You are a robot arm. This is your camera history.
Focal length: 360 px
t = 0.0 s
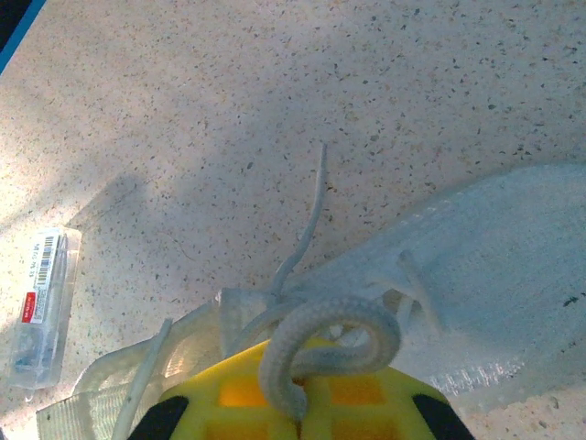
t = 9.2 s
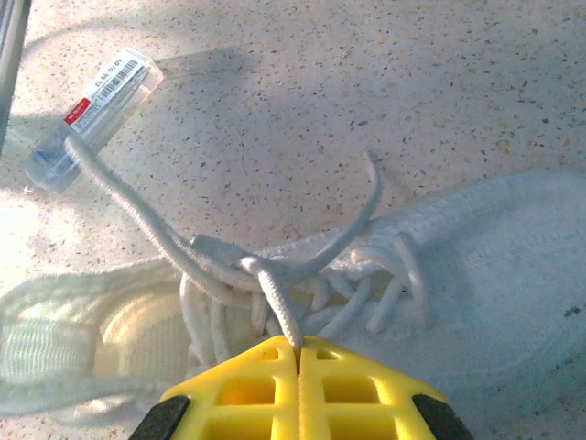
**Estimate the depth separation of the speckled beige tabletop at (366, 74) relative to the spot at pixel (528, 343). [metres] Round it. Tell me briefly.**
Estimated 0.10m.

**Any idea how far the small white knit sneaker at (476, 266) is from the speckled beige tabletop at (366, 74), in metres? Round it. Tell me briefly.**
Roughly 0.14m in a straight line.

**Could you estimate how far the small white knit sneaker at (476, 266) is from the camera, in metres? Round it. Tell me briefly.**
It's 0.14m away.

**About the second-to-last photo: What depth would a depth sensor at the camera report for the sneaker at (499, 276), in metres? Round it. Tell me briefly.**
Looks like 0.17m.

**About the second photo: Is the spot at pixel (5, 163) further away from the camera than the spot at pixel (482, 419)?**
Yes.

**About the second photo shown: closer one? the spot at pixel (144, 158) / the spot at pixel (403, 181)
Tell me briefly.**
Closer: the spot at pixel (403, 181)

